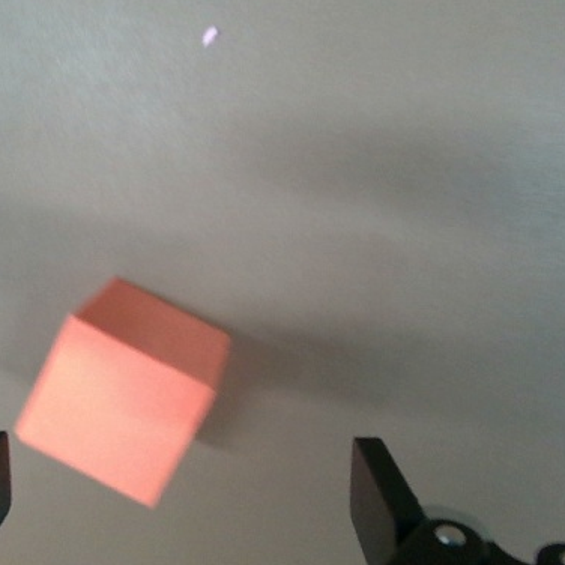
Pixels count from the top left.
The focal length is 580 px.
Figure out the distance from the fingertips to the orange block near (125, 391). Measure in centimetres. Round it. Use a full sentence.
The orange block near (125, 391) lies roughly 7 centimetres from the fingertips.

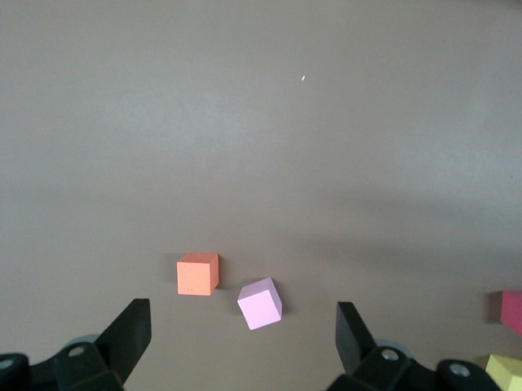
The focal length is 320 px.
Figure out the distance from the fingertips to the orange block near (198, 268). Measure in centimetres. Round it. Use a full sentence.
The orange block near (198, 268) lies roughly 41 centimetres from the fingertips.

